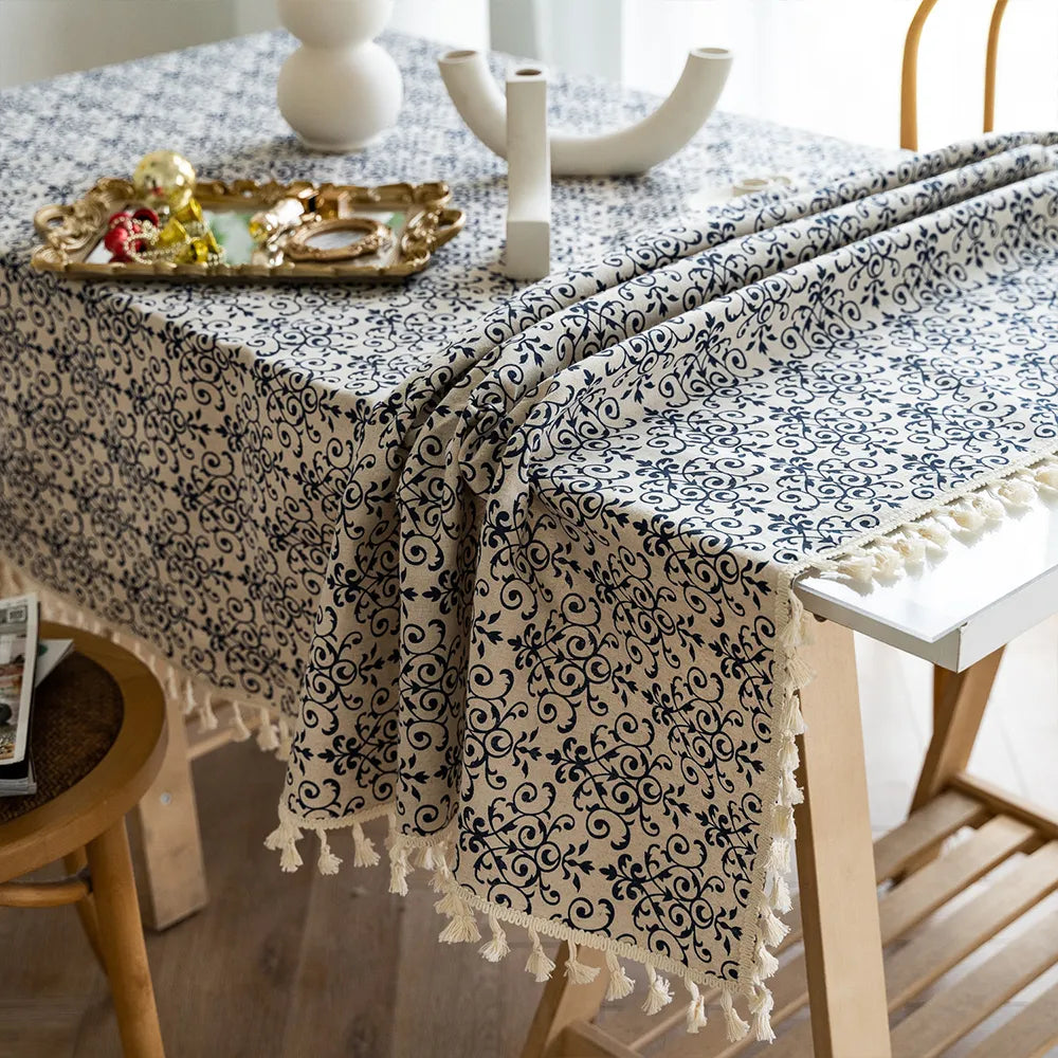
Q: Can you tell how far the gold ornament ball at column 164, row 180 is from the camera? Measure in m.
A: 1.99
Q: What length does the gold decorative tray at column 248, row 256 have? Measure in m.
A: 0.37
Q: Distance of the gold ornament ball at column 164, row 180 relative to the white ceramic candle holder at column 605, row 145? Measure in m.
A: 0.40
